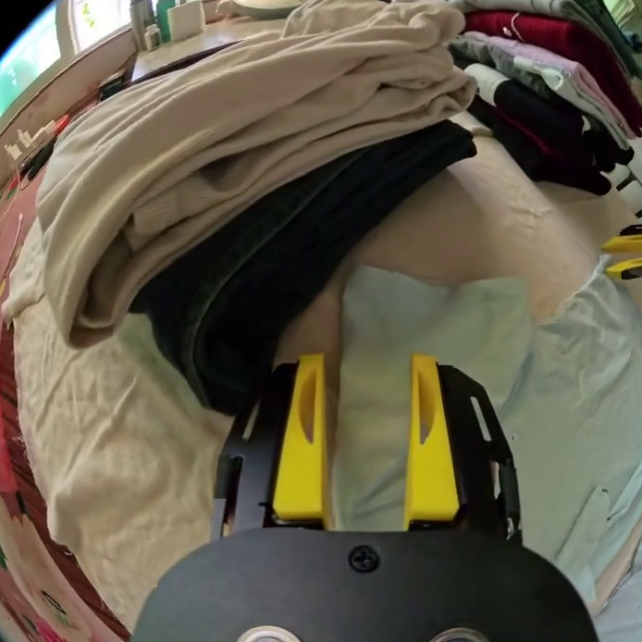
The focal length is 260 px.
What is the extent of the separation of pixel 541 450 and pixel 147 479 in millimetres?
341

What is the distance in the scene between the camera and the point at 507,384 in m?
0.164

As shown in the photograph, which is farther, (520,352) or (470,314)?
(470,314)

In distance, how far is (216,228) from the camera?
141 millimetres

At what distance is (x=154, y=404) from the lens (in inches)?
6.82

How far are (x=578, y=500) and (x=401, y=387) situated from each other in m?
0.249

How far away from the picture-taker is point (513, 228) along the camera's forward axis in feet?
0.801

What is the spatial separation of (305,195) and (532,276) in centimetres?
24.9

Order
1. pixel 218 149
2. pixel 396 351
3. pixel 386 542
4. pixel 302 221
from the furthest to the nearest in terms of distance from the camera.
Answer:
1. pixel 396 351
2. pixel 302 221
3. pixel 218 149
4. pixel 386 542

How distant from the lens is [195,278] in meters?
0.127

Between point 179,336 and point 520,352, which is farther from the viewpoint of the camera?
point 520,352

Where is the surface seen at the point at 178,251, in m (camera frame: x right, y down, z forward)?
(-0.080, -0.040, 0.133)

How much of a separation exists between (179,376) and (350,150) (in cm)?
19.9

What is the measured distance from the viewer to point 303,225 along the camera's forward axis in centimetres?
15.4

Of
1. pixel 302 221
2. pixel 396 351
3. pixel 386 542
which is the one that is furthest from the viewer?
pixel 396 351

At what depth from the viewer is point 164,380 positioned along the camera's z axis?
0.179m

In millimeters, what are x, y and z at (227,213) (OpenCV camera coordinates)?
(-54, -61, 139)

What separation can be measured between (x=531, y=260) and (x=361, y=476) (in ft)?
0.947

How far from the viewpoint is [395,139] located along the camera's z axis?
7.01 inches

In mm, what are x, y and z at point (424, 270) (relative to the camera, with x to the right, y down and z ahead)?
(89, -47, 217)

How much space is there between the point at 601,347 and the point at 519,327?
0.630 ft

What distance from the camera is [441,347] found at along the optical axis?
0.193 meters

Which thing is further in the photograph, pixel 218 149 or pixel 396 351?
pixel 396 351
